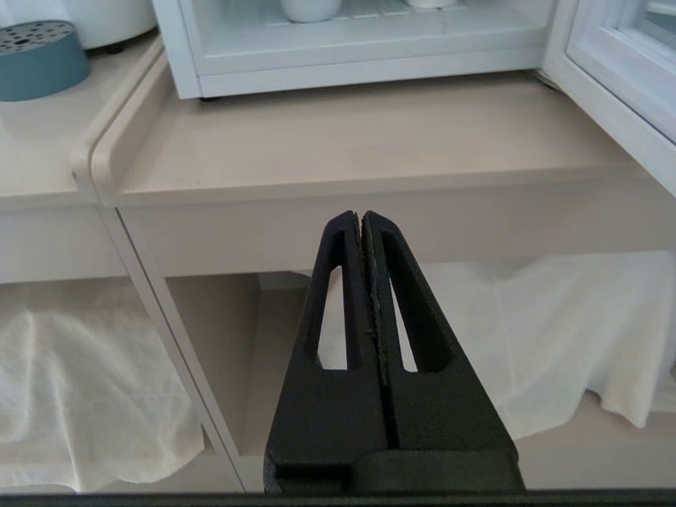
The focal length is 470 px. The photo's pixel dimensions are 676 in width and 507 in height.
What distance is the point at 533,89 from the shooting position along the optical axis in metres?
0.453

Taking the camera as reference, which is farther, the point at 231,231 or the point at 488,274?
the point at 488,274

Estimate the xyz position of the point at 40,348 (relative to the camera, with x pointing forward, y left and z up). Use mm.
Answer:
(646, 419, -133)

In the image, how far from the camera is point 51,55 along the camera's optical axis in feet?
1.616

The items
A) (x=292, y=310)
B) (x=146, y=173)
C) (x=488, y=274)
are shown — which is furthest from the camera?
(x=292, y=310)

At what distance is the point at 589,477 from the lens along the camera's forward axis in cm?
78.4

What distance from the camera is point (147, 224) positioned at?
39.2 cm

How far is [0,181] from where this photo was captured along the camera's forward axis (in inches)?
14.87

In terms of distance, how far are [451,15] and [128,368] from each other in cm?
61.7

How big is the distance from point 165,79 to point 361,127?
21.7 centimetres

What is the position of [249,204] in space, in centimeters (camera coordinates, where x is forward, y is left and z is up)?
(37.4, 7.1, 4.0)

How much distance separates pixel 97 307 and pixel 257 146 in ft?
1.356

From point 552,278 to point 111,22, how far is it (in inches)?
24.97

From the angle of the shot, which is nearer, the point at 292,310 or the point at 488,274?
the point at 488,274

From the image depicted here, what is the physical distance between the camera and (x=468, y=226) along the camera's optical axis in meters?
0.398

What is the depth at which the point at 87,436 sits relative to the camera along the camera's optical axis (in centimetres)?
68.6

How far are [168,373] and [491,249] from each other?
50.3 cm

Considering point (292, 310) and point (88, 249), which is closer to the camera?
point (88, 249)

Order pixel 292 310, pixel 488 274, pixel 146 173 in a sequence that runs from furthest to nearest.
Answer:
1. pixel 292 310
2. pixel 488 274
3. pixel 146 173

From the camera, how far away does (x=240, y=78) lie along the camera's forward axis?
43.7 cm

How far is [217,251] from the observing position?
0.414m

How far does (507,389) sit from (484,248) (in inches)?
13.38

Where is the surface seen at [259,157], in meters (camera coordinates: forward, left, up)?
(0.387, 0.065, 0.080)
